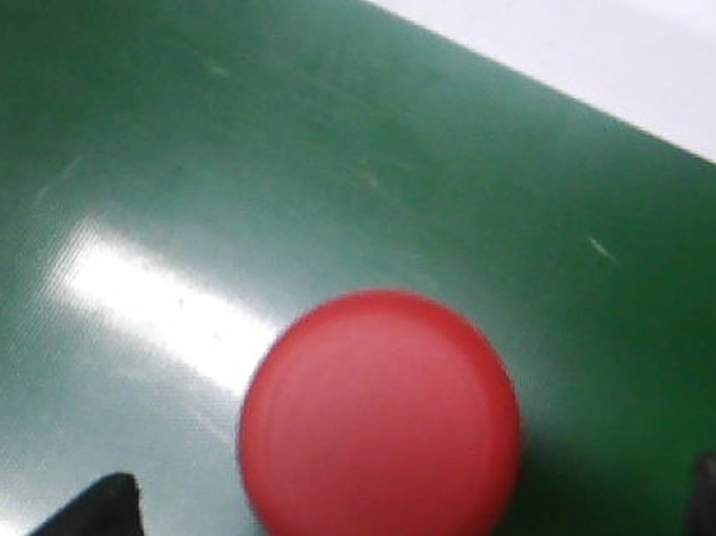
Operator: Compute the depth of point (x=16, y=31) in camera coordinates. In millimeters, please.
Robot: Its depth is about 216 millimeters.
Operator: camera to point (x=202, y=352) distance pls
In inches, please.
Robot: I'd estimate 7.6 inches.
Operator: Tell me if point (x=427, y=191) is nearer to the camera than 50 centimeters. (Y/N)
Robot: Y.
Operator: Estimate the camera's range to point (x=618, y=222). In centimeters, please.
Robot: I'd say 18.9 centimeters.
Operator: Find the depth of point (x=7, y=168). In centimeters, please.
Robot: 20.8 centimeters, roughly.
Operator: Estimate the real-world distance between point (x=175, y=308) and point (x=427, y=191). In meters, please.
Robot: Best guess: 0.065 meters.
